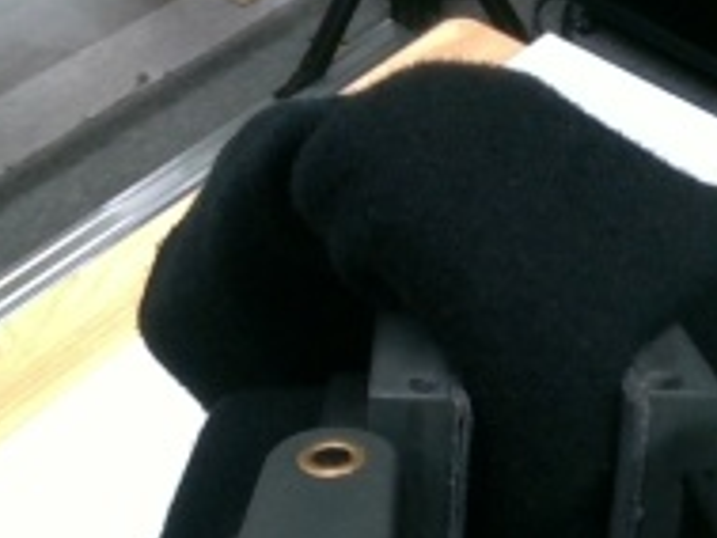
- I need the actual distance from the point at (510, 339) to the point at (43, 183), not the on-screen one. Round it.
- 1.59 m.
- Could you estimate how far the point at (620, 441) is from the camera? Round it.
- 0.08 m.
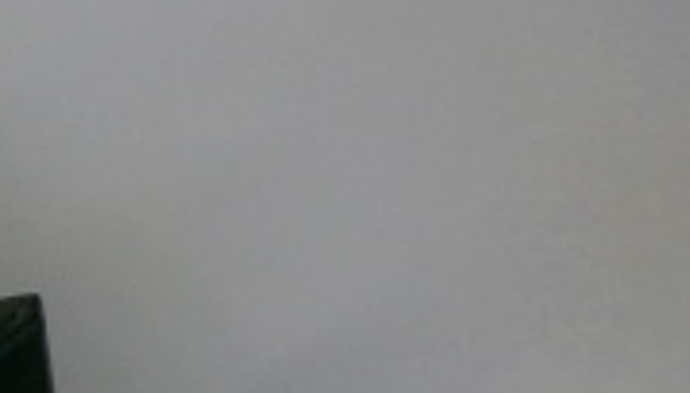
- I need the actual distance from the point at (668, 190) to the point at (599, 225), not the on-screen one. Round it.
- 0.04 m.
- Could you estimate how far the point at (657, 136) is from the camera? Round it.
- 0.34 m.
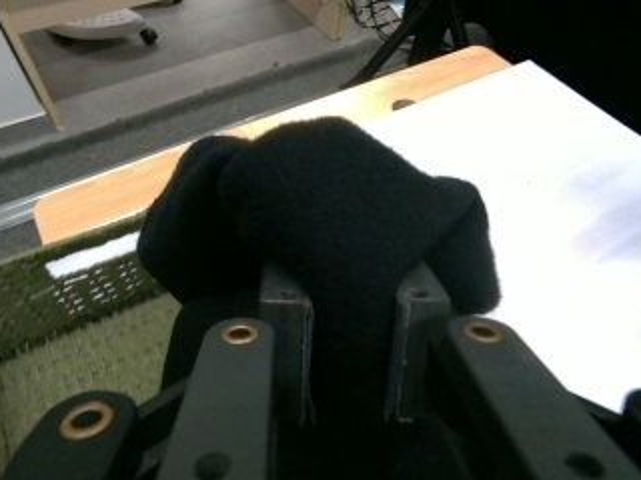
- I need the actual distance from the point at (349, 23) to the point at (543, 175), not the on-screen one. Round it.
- 1.58 m.
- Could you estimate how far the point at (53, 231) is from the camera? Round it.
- 0.50 m.
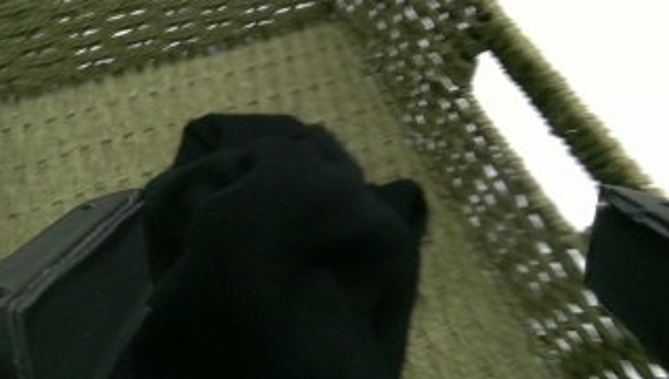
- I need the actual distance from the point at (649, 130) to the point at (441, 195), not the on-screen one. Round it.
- 0.16 m.
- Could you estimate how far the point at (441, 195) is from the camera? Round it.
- 0.26 m.
